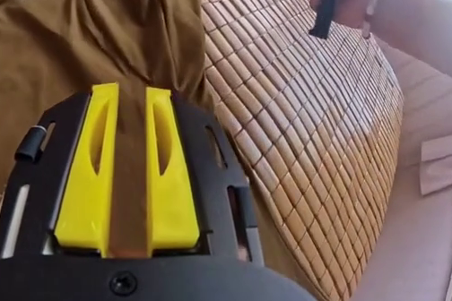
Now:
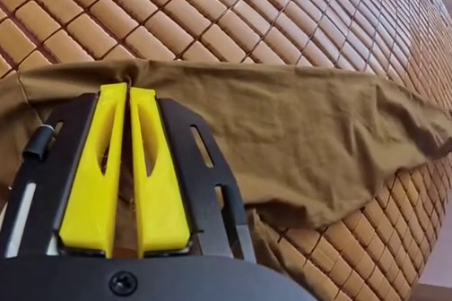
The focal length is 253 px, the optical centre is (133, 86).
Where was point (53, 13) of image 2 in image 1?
out of view
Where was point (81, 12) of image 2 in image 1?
out of view
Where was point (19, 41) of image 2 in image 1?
out of view
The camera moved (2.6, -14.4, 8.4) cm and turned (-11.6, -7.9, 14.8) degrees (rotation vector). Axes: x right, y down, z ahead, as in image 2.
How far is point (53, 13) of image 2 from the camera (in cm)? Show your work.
Same point in image 1: out of view, so can't triangulate
Estimated depth ≈ 19.5 cm
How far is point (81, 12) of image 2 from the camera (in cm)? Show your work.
Same point in image 1: out of view, so can't triangulate
Estimated depth ≈ 19.8 cm
